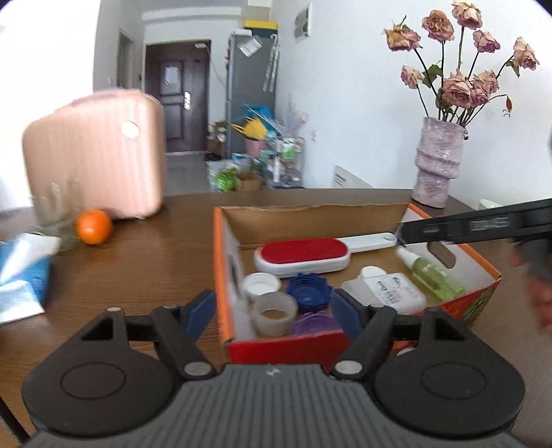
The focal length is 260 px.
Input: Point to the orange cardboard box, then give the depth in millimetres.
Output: 220,262, 230 millimetres
